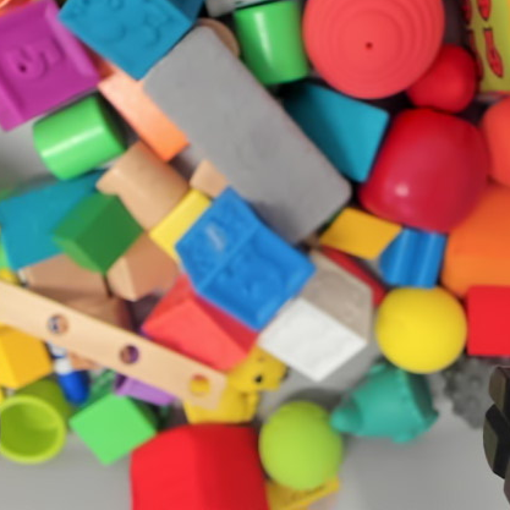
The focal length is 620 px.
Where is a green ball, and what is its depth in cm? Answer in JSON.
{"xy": [300, 444], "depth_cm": 43.5}
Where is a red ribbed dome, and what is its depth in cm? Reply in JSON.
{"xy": [373, 23], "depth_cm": 32.3}
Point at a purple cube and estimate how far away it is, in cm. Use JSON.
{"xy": [26, 60], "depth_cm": 34.2}
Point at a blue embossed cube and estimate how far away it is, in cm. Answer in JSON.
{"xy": [242, 259], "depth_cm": 34.0}
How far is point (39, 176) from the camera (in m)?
0.423
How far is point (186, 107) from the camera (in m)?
0.341
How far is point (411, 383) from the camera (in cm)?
42.8
